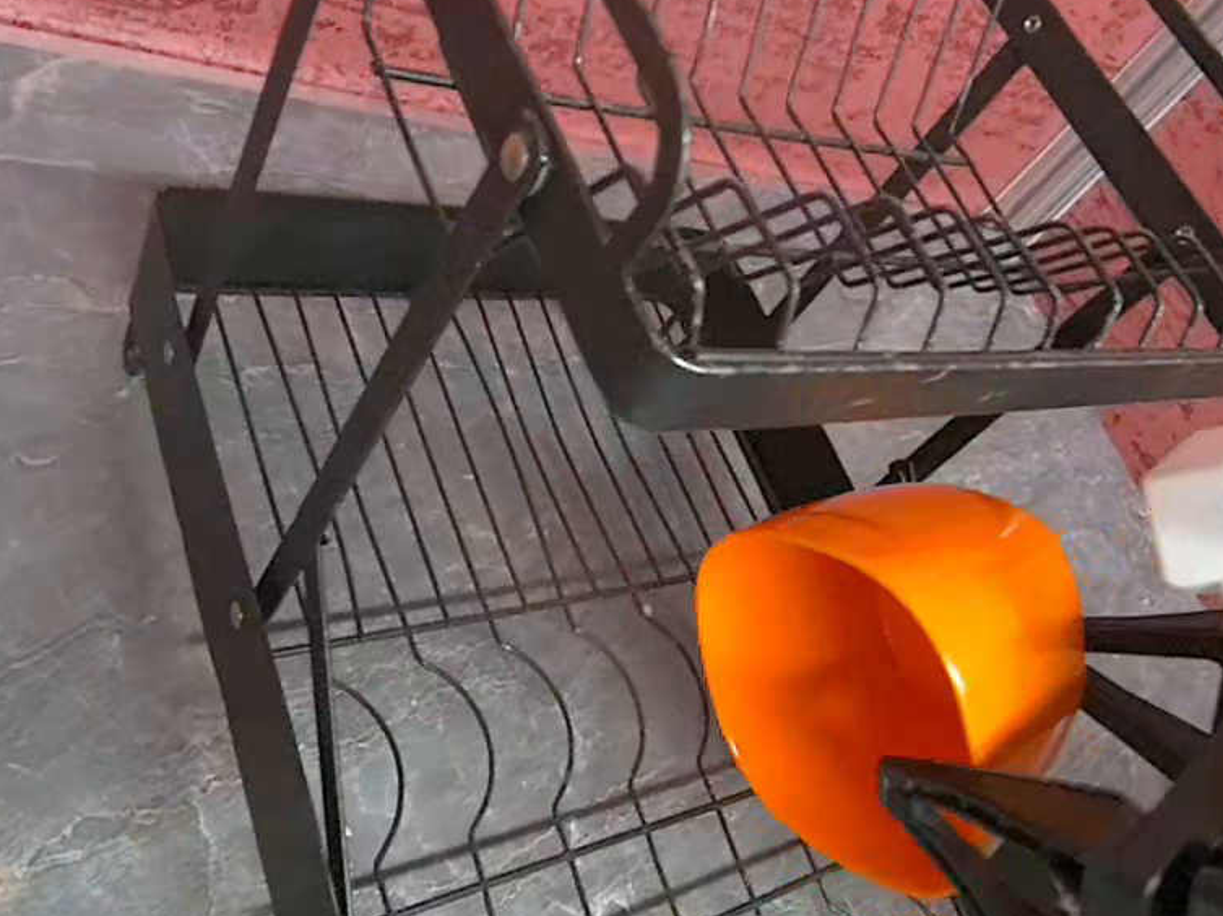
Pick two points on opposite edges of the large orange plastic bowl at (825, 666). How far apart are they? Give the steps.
Real span: about 11.9 cm
Edge pixels: (722, 724), (1084, 664)
Span in the image = sqrt((1084 - 722)^2 + (724 - 664)^2) = 367 px
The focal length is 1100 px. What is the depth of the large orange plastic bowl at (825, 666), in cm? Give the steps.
Distance = focal length * real span / span in the image = 1100 * 11.9 / 367 = 35.7 cm
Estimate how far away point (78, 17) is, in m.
0.518
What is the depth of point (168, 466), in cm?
39.0
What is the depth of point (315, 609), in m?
0.308
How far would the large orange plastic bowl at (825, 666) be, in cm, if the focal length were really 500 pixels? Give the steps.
Distance = focal length * real span / span in the image = 500 * 11.9 / 367 = 16.2 cm
